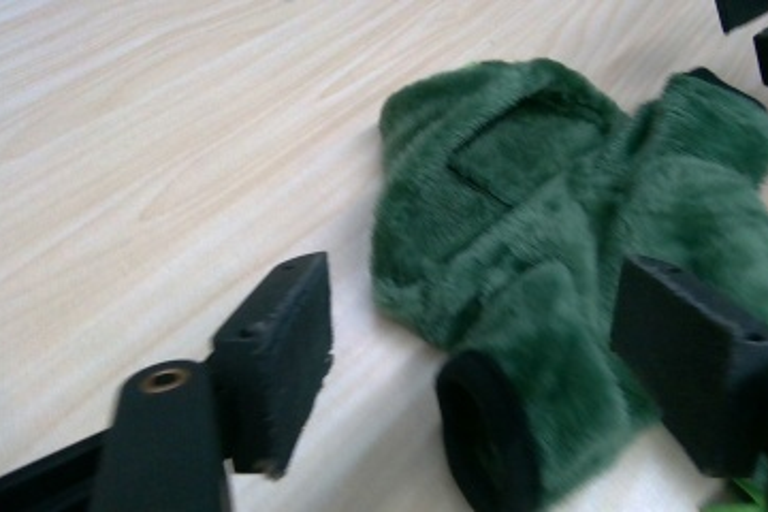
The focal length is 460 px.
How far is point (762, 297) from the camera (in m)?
0.13
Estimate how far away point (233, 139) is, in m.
0.21
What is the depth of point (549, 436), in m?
0.12
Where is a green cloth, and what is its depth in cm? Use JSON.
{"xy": [545, 186], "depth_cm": 18.2}
